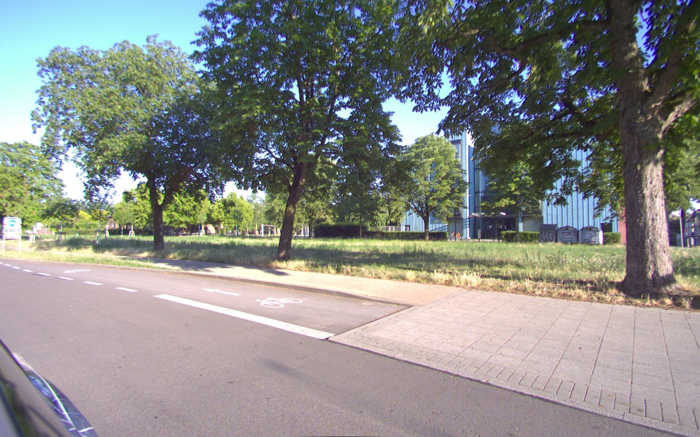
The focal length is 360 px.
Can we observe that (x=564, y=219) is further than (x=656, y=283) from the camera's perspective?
Yes

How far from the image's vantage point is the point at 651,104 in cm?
638

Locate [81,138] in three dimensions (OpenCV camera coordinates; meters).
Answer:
(-11.94, -3.45, 16.49)

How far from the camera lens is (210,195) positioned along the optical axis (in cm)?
2130

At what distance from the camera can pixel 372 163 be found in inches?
458

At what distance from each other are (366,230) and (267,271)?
125 ft

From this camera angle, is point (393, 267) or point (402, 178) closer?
point (393, 267)

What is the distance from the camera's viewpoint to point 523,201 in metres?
30.9

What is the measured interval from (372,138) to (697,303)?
786 cm

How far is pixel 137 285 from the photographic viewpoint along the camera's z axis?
31.0ft

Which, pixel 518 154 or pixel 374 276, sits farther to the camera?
pixel 518 154

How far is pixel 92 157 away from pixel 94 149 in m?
0.53

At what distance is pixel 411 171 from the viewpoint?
41.0 ft

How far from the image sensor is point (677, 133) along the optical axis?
694 centimetres

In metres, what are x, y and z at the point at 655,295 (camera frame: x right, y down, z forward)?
(5.29, 1.29, 6.18)

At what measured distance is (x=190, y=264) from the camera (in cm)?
1400

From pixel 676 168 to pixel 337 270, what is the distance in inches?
318

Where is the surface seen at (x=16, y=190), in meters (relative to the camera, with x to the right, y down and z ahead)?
(-38.22, -3.01, 42.37)

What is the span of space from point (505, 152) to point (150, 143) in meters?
15.3

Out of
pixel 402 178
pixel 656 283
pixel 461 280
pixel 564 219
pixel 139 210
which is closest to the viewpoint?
pixel 656 283

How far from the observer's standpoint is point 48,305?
7120 millimetres

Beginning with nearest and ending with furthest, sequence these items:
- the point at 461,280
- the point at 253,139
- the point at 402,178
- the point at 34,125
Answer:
the point at 461,280 < the point at 402,178 < the point at 253,139 < the point at 34,125

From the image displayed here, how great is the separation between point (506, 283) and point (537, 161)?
625 cm
